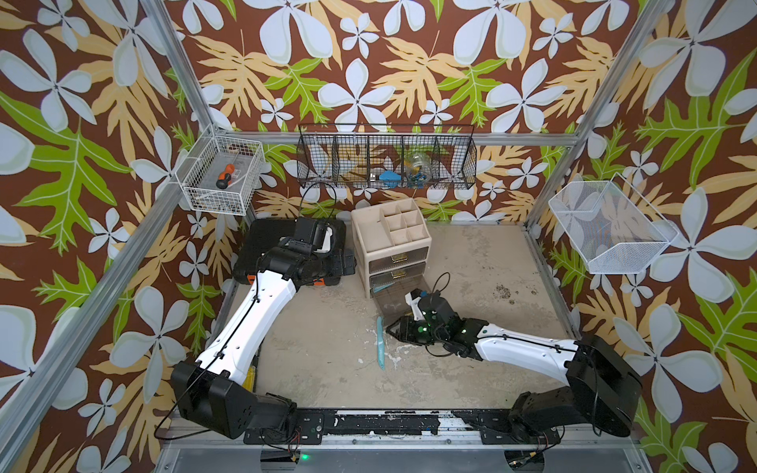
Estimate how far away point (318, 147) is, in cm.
96.5
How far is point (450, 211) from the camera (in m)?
1.234
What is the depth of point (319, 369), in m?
0.861
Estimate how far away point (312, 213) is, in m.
1.237
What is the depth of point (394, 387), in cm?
82.6
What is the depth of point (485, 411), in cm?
78.6
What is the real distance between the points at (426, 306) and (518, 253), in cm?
67.3
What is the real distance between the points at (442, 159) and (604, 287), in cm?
63.8
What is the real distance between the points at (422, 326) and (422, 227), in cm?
29.6
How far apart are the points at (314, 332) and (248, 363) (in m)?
0.487
